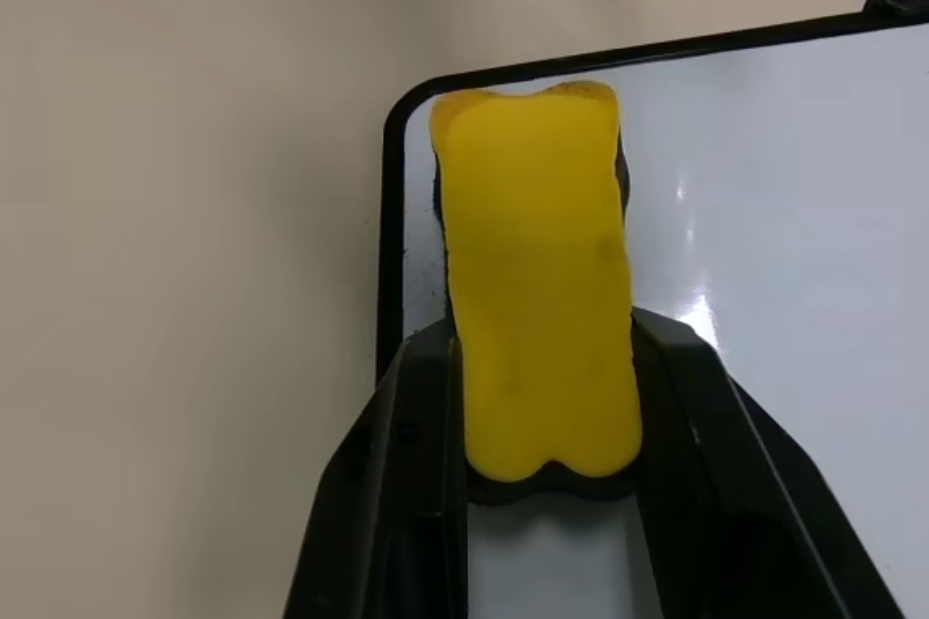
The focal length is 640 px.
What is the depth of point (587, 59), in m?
0.129
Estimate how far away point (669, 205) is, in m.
0.114
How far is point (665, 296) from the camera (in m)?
0.108
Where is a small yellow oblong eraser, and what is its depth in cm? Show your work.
Pixel: (538, 291)
Edges: (449, 300), (629, 286)
Size in the image = √((629 - 449)² + (300 - 286)²) = 181 px
Real size ≈ 2.6 cm
Distance = focal length × real size / size in the image = 640 × 2.6 / 181 = 9.2 cm
